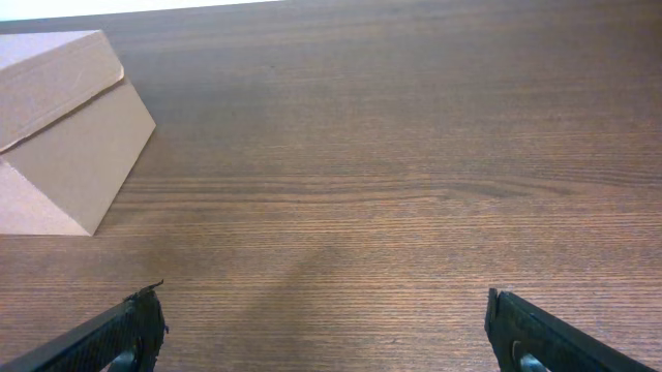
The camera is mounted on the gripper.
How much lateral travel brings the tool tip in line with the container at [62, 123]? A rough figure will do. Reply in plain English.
Measured sideways from the fingers, the position of the container at [62, 123] is 7 inches left.
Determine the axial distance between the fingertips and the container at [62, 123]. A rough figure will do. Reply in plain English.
To be level with the container at [62, 123], the gripper must still advance 6 inches.
